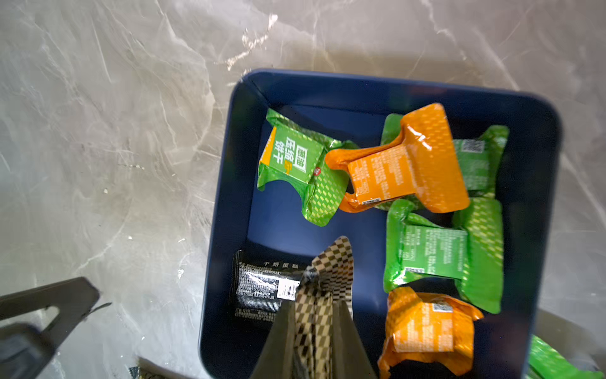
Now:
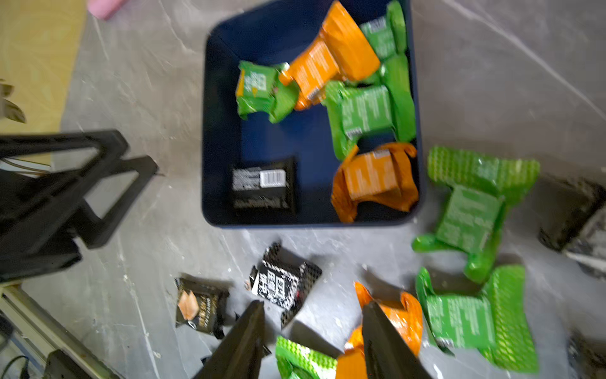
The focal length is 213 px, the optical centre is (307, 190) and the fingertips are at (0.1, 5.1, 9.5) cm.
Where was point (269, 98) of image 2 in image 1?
[307, 183]
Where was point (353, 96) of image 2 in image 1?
[424, 227]
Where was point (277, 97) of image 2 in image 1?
[318, 183]
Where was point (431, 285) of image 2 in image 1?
out of view
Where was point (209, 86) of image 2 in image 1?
[231, 145]
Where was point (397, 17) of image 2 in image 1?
[498, 144]
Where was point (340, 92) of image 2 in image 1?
[407, 212]
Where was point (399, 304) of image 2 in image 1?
out of view
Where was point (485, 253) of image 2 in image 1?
out of view
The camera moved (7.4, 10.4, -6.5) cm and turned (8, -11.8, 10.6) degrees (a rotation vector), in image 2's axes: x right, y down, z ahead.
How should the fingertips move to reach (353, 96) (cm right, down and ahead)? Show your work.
Same point in image 1: (424, 227)
Lens distortion: small
Without the rotation = (424, 227) rotated by (-8, 11.8, -10.6) degrees = (504, 236)
Disparity in x = 504 - 353 = 151 px
Pixels from centre = 504 - 307 = 197 px
Depth = (focal length * move right - pixels from centre * move ahead) / disparity = (213 * 7.4 - 197 * (-6.5)) / 151 = (1576.2 - (-1280.5)) / 151 = 2856.7 / 151 = 18.9 cm
Right of the camera: about 4.1 cm
Down from the camera: about -7.7 cm
Offset = (right, down, depth) - fingertips = (4.1, -7.7, 18.9) - (0.1, 5.1, 9.5) = (4.0, -12.8, 9.4) cm
Between the fingers? no
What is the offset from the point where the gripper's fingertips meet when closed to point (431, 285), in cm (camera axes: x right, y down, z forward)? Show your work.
Same point in image 1: out of view, so can't triangulate
Depth: about 16.4 cm
Right of the camera: about 9.6 cm
Down from the camera: about 6.8 cm
Offset = (right, down, depth) - fingertips = (9.6, 6.8, 16.4) - (0.1, 5.1, 9.5) = (9.5, 1.7, 6.9) cm
Between the fingers? no
